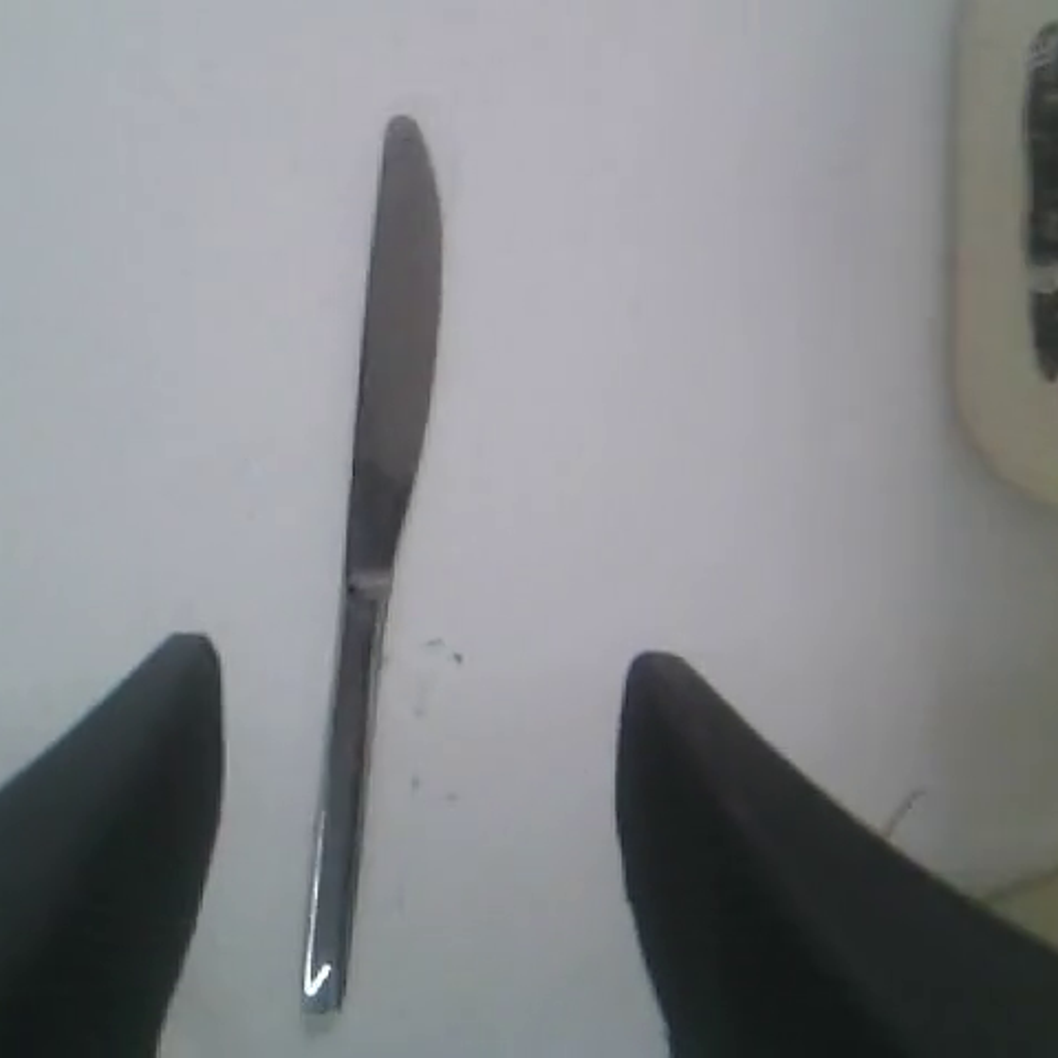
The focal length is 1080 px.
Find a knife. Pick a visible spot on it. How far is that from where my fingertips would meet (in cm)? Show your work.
Where the fingertips would meet: at (435, 769), depth ≈ 12.0 cm
Knife: at (406, 258), depth ≈ 23.7 cm
Forward = object depth − fingertip depth = 23.7 − 12.0 = 11.7 cm
Right of the fingertips ≈ -0.7 cm
Down from the fingertips ≈ -8.0 cm
Straight-line distance = √(forward² + right² + down²) = √(11.7² + (-0.7)² + (-8.0)²) = 14.2 cm
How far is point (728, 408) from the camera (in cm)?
26.8
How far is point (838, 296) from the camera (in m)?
0.27
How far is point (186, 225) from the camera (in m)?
0.22
